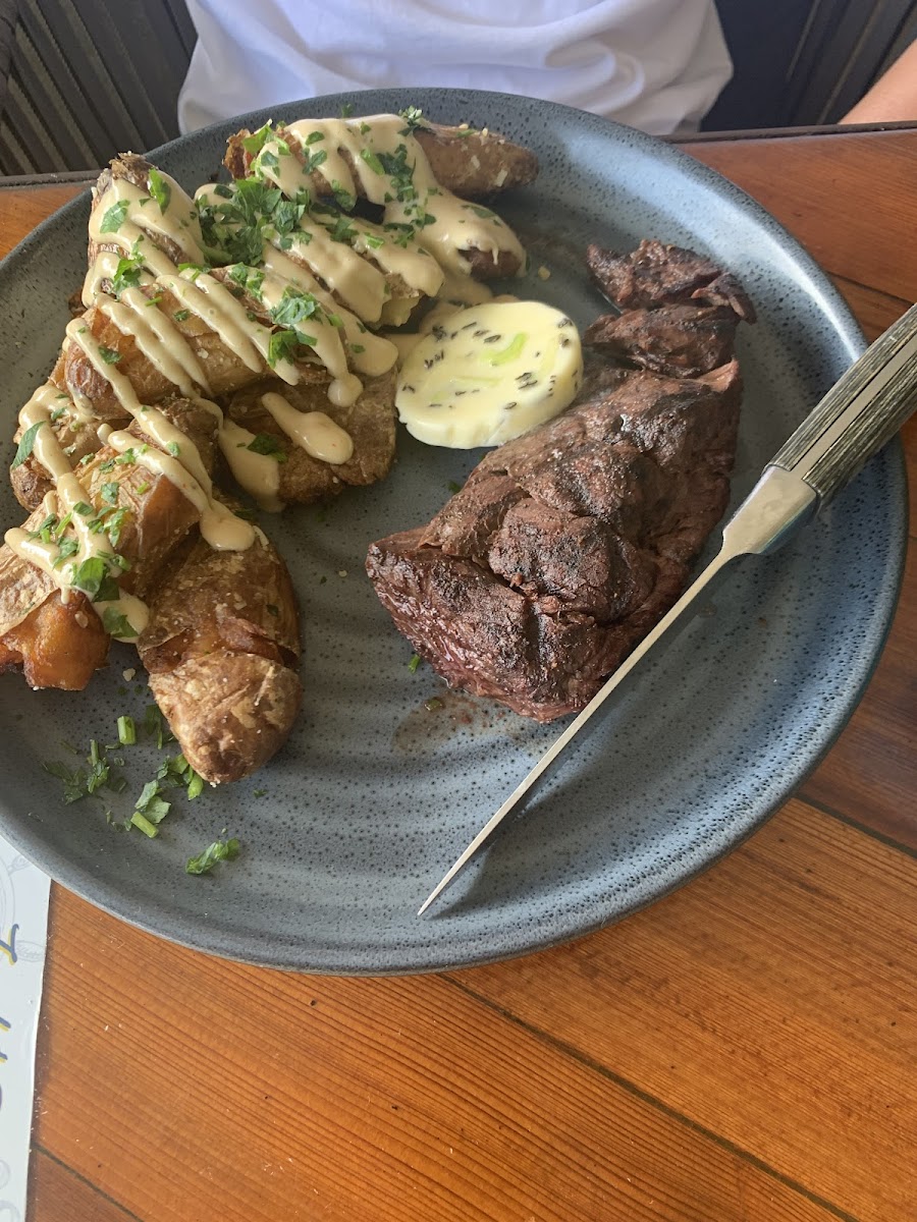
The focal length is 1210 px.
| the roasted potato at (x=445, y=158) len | 10.3 centimeters. |
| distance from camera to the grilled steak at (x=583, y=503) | 33.0 centimeters. |
